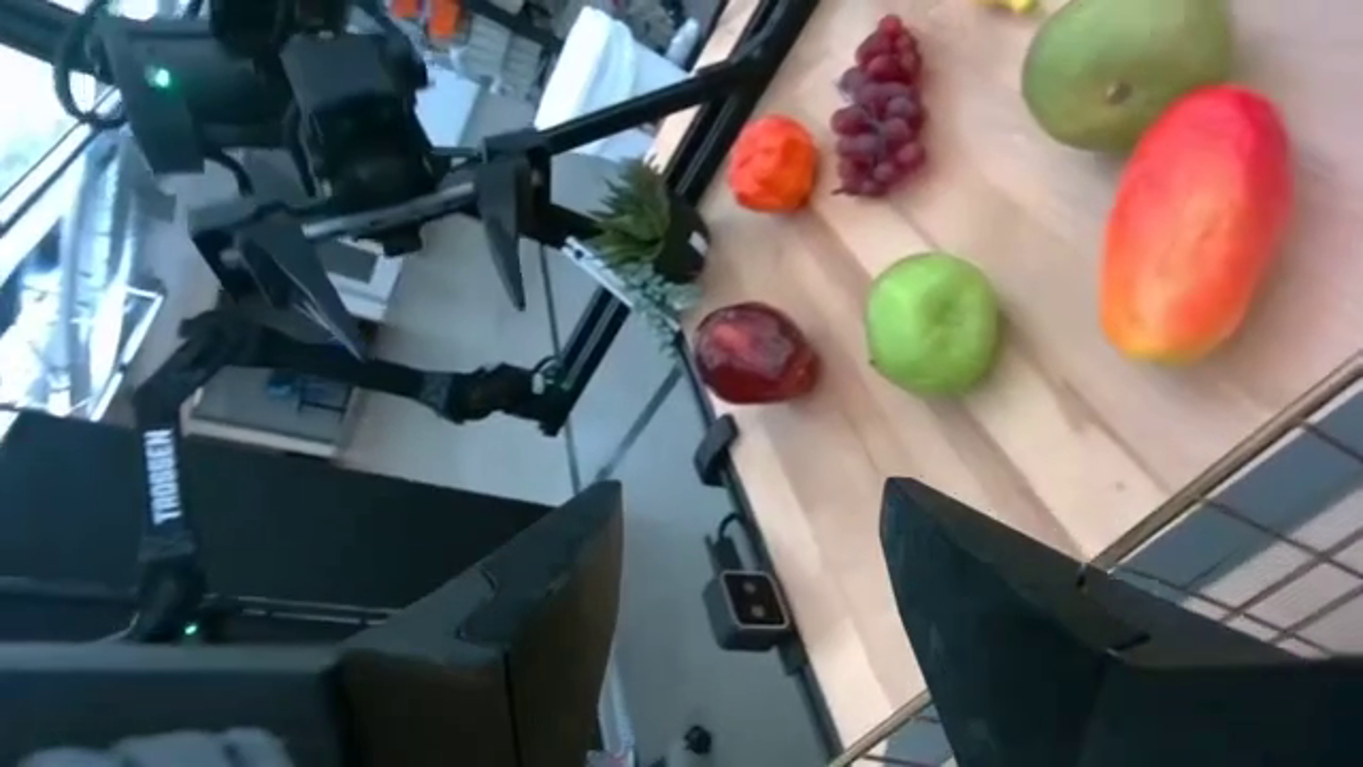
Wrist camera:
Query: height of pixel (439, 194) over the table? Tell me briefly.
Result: Its height is 276 millimetres.
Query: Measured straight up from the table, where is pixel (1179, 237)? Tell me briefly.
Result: Its height is 57 millimetres.
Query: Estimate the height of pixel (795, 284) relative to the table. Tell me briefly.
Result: Its height is 0 millimetres.
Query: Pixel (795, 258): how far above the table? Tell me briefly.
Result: It's 0 millimetres up.
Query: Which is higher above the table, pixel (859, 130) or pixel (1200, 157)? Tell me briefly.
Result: It's pixel (1200, 157).
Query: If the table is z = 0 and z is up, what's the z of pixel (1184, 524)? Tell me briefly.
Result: Its height is 118 millimetres.
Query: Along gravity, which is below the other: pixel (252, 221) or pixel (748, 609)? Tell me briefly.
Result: Pixel (748, 609) is lower.
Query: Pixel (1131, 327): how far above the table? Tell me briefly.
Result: It's 53 millimetres up.
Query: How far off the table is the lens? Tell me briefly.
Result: The camera is at 332 millimetres.
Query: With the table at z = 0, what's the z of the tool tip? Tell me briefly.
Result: I'd estimate 263 millimetres.
